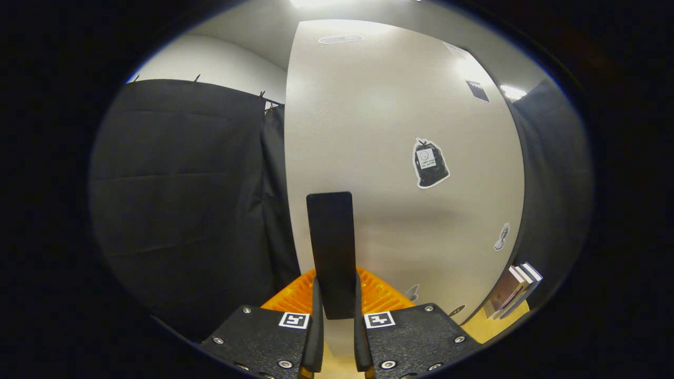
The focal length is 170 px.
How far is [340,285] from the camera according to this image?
0.132 metres

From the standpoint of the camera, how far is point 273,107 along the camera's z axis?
1099 mm

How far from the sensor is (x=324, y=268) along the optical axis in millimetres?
131

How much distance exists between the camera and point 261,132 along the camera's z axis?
3.466 feet

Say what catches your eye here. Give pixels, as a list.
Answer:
- door [400, 131]

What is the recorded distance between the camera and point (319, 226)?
0.127 meters

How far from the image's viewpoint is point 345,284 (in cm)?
13.2

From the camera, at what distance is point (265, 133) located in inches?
41.18
